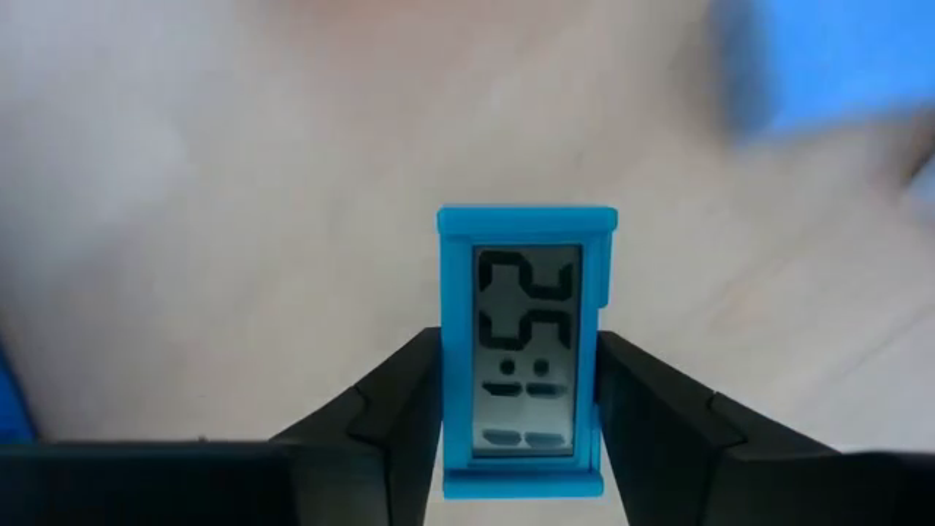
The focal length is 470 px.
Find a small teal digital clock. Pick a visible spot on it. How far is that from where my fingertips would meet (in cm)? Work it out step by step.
Where the fingertips would meet: at (515, 350), depth ~ 11.0 cm
Small teal digital clock: at (528, 351), depth ~ 9.6 cm
Forward = object depth - fingertip depth = 9.6 - 11.0 = -1.4 cm
Right of the fingertips ~ 0.1 cm
Down from the fingertips ~ -0.2 cm
Straight-line distance = sqrt(forward**2 + right**2 + down**2) = sqrt((-1.4)**2 + 0.1**2 + (-0.2)**2) = 1.4 cm
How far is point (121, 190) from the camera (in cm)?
15.4
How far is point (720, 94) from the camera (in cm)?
14.5
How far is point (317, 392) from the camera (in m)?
0.154
